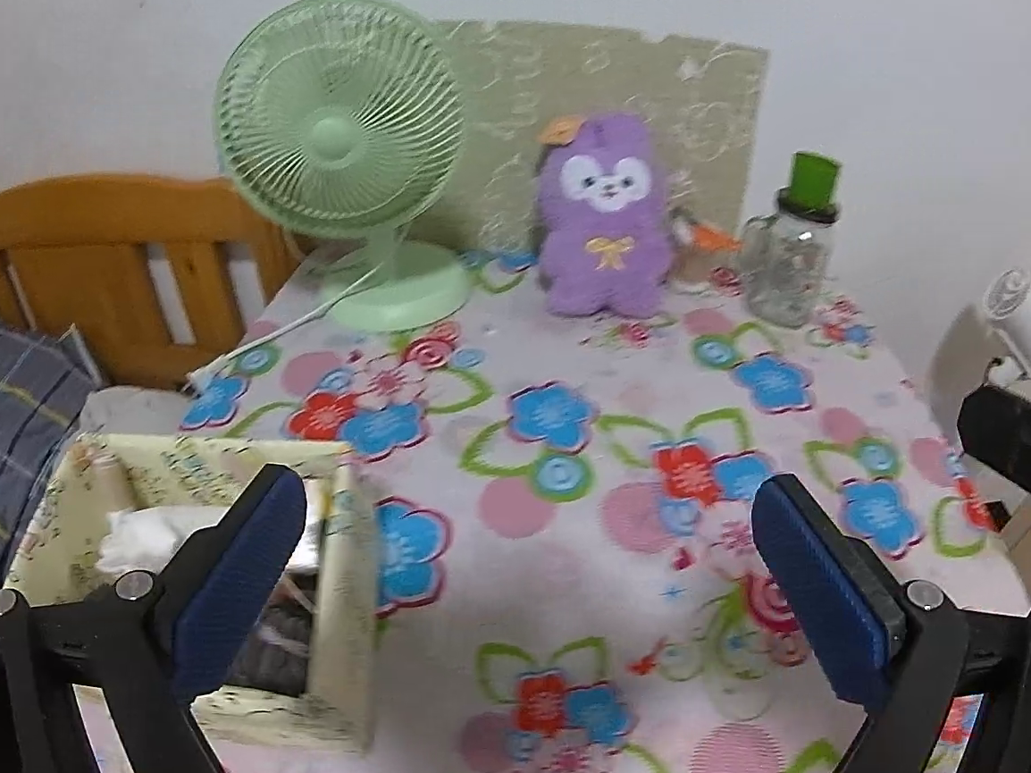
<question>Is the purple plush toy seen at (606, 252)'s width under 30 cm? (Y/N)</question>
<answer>Y.</answer>
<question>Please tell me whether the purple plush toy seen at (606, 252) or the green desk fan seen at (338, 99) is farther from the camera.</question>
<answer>purple plush toy</answer>
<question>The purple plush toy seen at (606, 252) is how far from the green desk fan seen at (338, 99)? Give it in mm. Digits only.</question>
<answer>294</answer>
